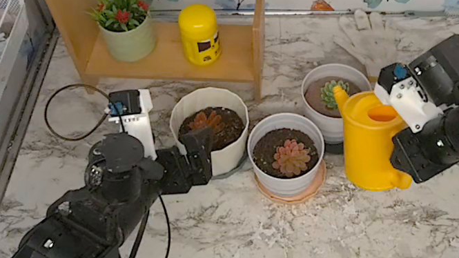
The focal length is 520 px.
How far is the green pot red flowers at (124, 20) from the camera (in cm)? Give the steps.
Real size ≈ 10.4 cm
Edges: (98, 31), (149, 8)
Apparent size = sqrt((149 - 98)^2 + (31 - 8)^2) = 56 px
Depth = focal length * real size / apparent size = 520 * 10.4 / 56 = 96.6 cm
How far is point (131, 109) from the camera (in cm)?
63.1
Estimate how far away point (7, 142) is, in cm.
107.6
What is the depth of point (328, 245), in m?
0.892
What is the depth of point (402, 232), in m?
0.907
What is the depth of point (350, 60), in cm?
115.3
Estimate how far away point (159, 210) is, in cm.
92.8
